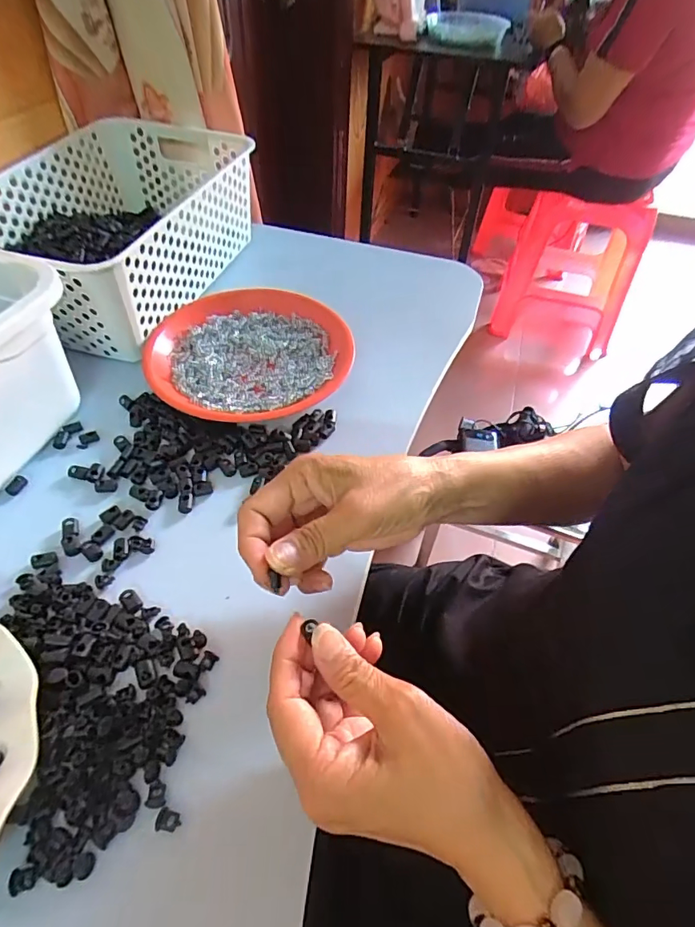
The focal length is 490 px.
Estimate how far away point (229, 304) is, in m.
0.474
